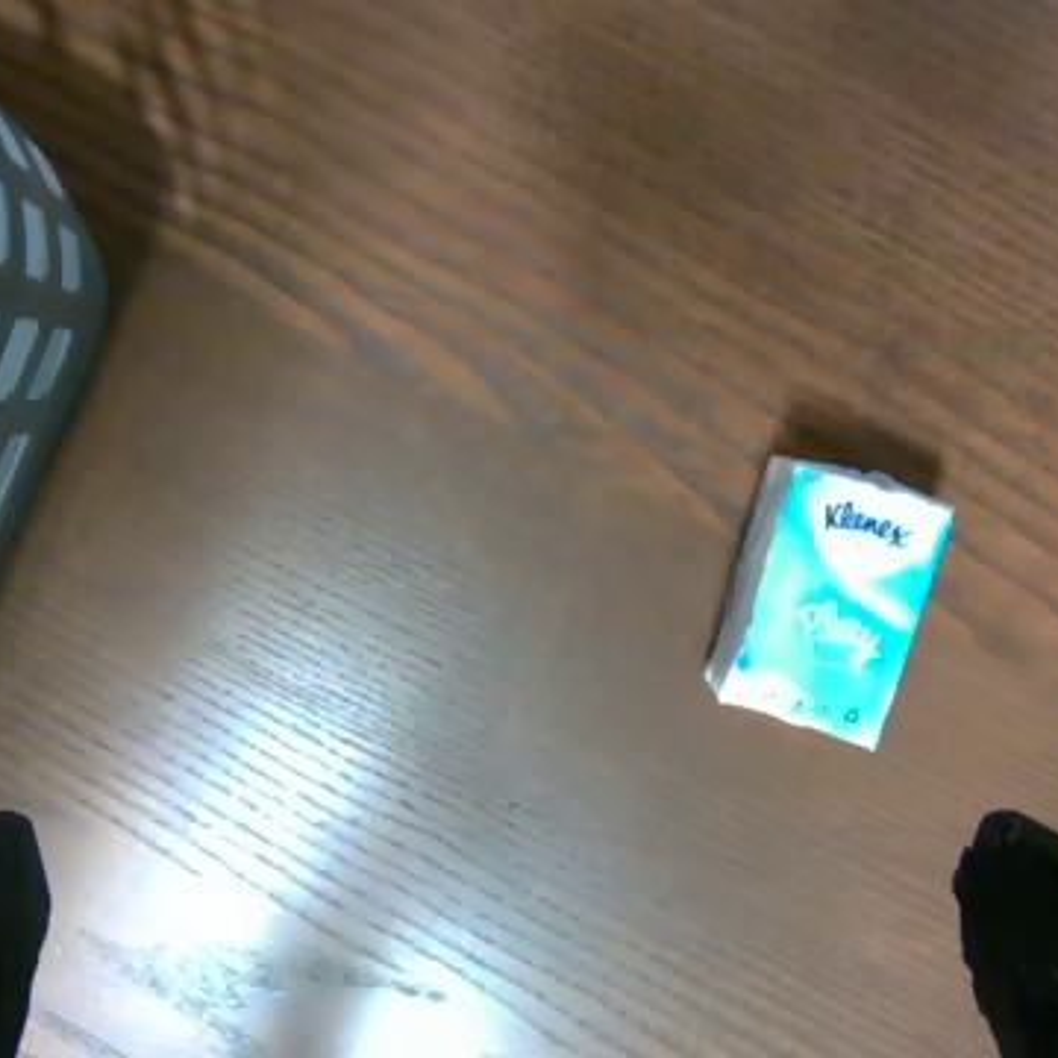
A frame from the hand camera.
- Does the width of the teal tissue packet exceed 9 centimeters? (Y/N)
- N
- Right or left: which way would the teal tissue packet need to move to be horizontally centred in the frame?
- Left
